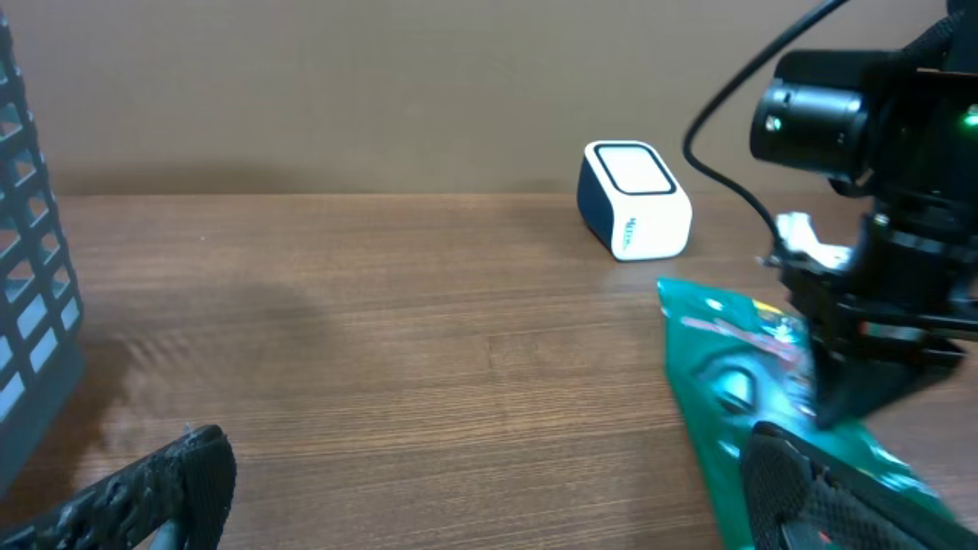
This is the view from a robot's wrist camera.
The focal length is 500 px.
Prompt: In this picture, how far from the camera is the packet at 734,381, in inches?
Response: Around 13.8 in.

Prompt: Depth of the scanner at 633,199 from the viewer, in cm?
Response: 48.0 cm, roughly.

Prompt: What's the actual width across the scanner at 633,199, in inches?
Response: I'd put it at 4.6 in.

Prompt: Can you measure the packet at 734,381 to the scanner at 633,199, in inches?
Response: About 7.9 in apart.

